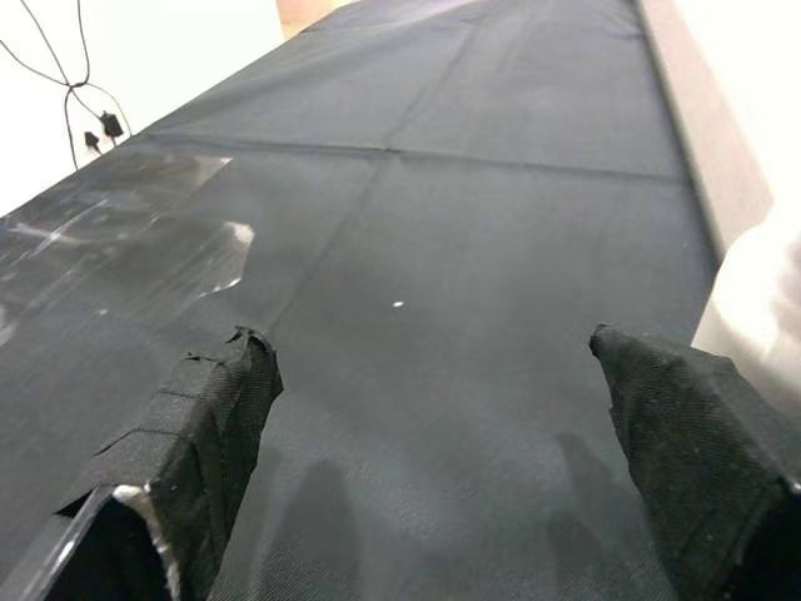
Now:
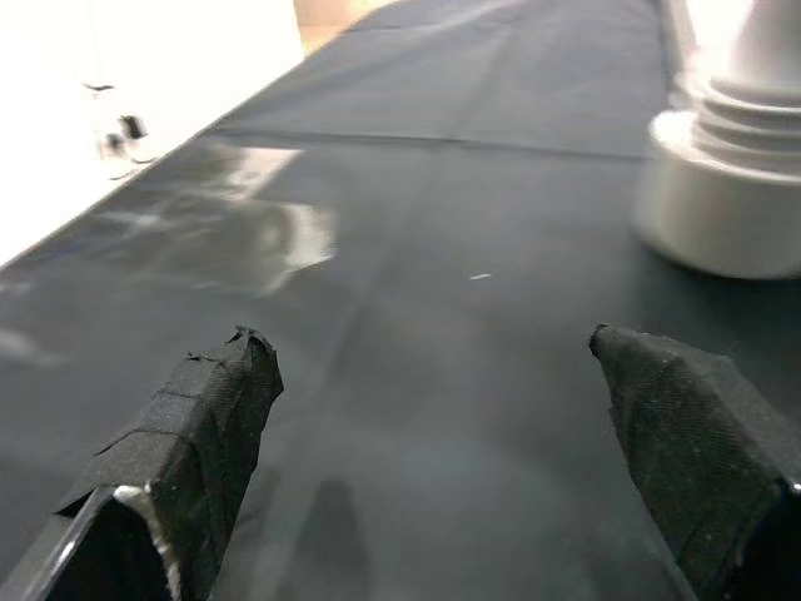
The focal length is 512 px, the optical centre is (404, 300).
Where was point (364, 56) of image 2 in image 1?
[317, 56]
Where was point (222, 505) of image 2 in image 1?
on the gripper
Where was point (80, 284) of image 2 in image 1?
out of view
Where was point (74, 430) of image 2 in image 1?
out of view
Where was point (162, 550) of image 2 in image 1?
on the gripper
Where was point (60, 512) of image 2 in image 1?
on the gripper
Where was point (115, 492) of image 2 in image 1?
on the gripper
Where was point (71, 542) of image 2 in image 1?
on the gripper
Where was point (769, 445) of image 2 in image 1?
on the gripper
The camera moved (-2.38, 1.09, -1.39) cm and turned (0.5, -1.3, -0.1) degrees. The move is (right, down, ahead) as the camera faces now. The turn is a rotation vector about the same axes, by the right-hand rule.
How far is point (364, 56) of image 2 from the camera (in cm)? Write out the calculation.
In image 1: (317, 56)
Lens distortion: small
Without the rotation = (317, 56) rotated by (-0.5, 1.3, 0.1) degrees = (330, 62)
Shift in x = 330 − 364 = -34 px
Pixels from centre = 330 − 404 = -74 px
Depth = (focal length × move right − pixels from centre × move ahead) ÷ shift = (512 × (-2.38) − (-74) × (-1.39)) ÷ (-34) = (-1218.56 − 102.86) ÷ (-34) = -1321.42 ÷ (-34) = 38.9 cm
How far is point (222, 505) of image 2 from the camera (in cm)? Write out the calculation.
In image 1: it moves with the camera, so can't triangulate
Depth by eye ≈ 7.6 cm
